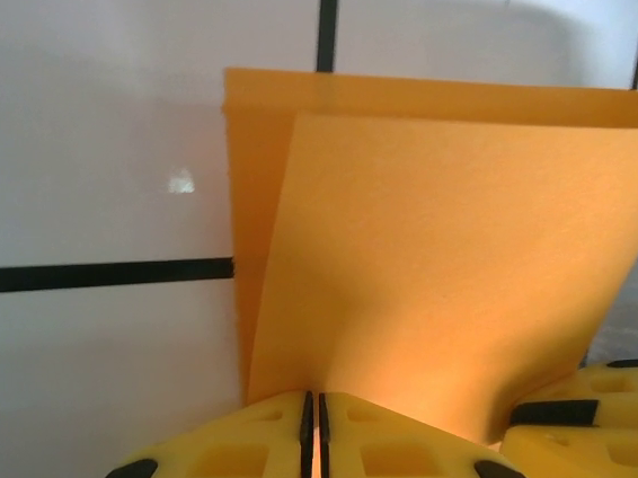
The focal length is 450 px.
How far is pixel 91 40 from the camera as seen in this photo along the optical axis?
0.065m

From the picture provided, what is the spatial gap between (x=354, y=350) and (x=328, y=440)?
1.00 inches

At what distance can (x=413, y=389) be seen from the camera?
106 millimetres

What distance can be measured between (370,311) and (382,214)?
0.021m

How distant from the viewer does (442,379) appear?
109mm

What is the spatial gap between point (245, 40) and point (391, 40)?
30 mm

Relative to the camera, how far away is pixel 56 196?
67mm

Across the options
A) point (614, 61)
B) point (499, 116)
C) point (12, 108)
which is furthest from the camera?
point (614, 61)

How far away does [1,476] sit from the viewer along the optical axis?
7.0 centimetres

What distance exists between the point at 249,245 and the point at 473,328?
58 mm

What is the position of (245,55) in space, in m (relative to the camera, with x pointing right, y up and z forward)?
(-0.013, 0.031, 0.076)

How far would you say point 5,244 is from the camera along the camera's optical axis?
65 millimetres

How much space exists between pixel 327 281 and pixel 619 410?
3.60 inches

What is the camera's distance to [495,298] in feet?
0.338

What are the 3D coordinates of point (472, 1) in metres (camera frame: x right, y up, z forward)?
(0.033, 0.051, 0.097)

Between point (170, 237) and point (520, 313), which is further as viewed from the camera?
point (520, 313)

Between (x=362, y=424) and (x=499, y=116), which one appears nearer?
(x=362, y=424)

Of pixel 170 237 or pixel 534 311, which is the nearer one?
pixel 170 237

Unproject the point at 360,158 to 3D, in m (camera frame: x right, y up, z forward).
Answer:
(0.007, 0.014, 0.080)

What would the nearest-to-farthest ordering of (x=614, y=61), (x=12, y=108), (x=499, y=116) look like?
(x=12, y=108), (x=499, y=116), (x=614, y=61)

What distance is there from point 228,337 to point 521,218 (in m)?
0.066

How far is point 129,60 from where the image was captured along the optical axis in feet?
0.223

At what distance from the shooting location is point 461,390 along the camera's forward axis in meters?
0.114
